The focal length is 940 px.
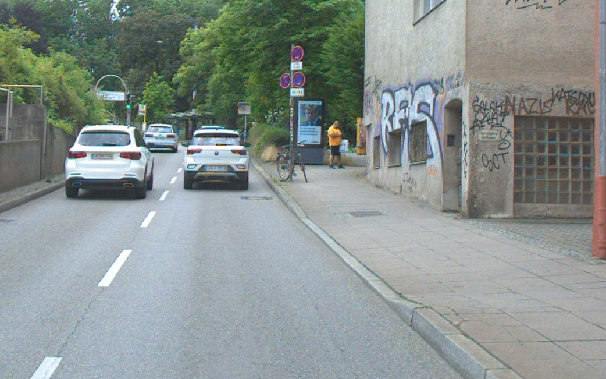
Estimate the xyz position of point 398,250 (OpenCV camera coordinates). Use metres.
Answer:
(1.21, 0.74, 12.20)

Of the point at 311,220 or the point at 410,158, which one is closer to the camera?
the point at 311,220

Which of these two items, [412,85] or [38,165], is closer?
[412,85]

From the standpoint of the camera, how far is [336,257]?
1204 centimetres

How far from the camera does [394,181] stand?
22276mm

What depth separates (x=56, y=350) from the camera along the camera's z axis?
22.0 ft

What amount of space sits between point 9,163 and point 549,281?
13764 millimetres

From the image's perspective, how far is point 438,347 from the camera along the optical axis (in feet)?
23.5

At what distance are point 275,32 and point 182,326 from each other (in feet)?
102

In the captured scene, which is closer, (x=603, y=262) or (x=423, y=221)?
(x=603, y=262)

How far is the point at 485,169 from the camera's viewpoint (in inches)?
631

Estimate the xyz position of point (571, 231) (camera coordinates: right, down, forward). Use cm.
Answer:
(379, 55, 1366)

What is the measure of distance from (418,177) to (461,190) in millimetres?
2285

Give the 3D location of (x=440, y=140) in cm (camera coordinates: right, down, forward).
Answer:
(261, -90, 1813)

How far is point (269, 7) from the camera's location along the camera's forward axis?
37.4 m

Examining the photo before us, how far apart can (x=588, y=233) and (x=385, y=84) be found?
35.8ft

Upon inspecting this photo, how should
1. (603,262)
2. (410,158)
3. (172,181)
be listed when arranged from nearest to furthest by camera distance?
(603,262), (410,158), (172,181)

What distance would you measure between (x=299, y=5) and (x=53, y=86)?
15050mm

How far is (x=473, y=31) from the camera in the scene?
16336 millimetres

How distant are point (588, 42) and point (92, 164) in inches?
414

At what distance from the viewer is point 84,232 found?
1439 centimetres

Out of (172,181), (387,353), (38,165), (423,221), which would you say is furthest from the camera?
(172,181)

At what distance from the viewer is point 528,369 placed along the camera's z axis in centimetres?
586
